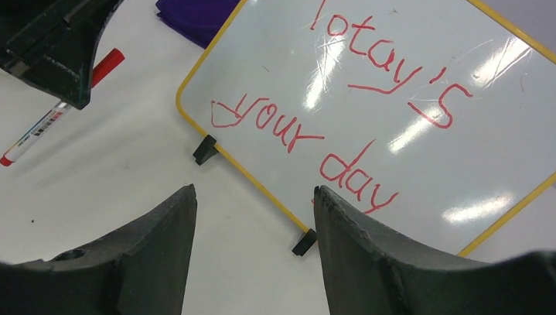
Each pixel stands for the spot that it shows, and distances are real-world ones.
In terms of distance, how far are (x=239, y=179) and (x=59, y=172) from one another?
19.6 centimetres

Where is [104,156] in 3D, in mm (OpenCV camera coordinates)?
(-194, -1, 360)

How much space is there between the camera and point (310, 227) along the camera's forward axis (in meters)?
0.37

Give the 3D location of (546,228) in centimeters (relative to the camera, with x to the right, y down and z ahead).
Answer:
(44.8, 11.9, 58.5)

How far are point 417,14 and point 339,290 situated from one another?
30.7cm

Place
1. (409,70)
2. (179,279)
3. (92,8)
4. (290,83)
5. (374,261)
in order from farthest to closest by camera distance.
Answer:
(290,83) → (409,70) → (92,8) → (179,279) → (374,261)

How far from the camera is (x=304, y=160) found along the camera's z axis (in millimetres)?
367

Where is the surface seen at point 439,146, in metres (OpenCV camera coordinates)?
(0.156, -0.011, 0.333)

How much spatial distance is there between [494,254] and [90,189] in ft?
1.80

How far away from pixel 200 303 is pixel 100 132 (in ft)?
0.72

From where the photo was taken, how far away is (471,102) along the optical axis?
0.32 m

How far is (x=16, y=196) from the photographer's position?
0.31m

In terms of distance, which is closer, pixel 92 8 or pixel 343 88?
pixel 92 8

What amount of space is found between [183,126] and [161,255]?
0.35m

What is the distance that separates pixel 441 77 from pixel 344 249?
0.29 metres

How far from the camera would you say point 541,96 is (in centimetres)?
31.0

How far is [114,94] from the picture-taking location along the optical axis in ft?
1.34

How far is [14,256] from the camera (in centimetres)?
28.1

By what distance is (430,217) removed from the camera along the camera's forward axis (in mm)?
343

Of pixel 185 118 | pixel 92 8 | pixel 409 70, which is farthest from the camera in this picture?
pixel 185 118

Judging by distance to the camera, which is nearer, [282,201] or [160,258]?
[160,258]

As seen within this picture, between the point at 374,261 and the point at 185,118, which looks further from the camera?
the point at 185,118

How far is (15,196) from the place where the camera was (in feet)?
1.00
